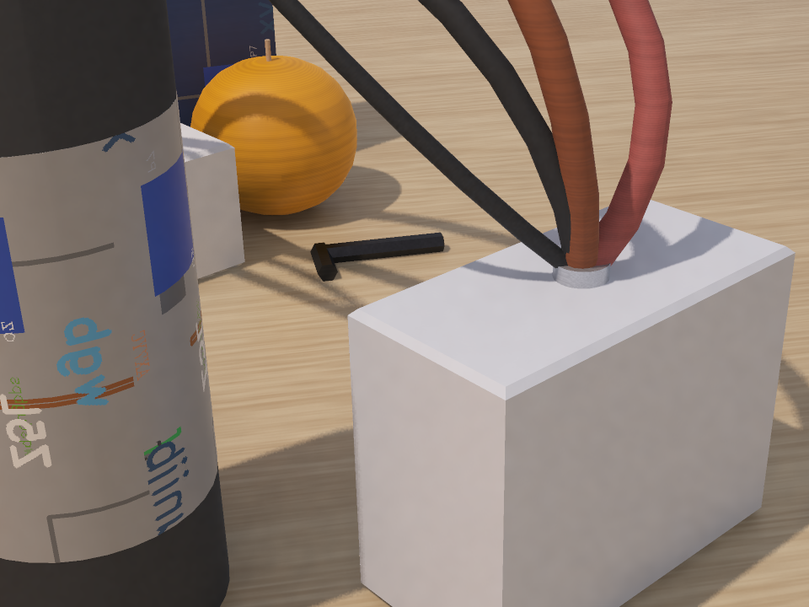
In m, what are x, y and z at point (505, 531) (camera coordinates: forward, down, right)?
(0.301, 0.056, 0.025)

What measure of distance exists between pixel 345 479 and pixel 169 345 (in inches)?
4.81

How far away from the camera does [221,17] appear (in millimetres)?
621

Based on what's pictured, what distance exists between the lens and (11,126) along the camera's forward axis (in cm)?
26.3

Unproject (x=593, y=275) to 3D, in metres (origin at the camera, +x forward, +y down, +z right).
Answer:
(0.328, -0.008, 0.051)

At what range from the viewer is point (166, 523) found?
1.068 feet

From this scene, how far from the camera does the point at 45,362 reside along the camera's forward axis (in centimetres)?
28.9

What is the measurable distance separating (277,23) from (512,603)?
2.387 ft

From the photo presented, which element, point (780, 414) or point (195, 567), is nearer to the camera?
point (195, 567)

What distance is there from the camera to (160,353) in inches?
12.08

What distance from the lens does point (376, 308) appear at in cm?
32.2

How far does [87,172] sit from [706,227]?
0.603 ft

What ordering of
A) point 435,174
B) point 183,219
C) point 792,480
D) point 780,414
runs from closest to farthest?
point 183,219
point 792,480
point 780,414
point 435,174

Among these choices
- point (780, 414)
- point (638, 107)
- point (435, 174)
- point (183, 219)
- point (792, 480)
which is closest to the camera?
point (183, 219)

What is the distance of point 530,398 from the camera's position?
289 mm

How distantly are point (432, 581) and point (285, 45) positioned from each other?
0.638m

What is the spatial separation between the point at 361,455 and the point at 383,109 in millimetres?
97

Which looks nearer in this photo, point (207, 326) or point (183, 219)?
point (183, 219)

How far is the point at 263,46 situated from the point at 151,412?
0.363 meters

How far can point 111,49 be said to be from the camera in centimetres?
26.9

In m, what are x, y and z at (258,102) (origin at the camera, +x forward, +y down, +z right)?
(0.573, -0.094, -0.068)

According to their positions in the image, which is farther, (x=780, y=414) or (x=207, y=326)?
(x=207, y=326)

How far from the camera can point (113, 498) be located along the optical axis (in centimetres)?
31.2
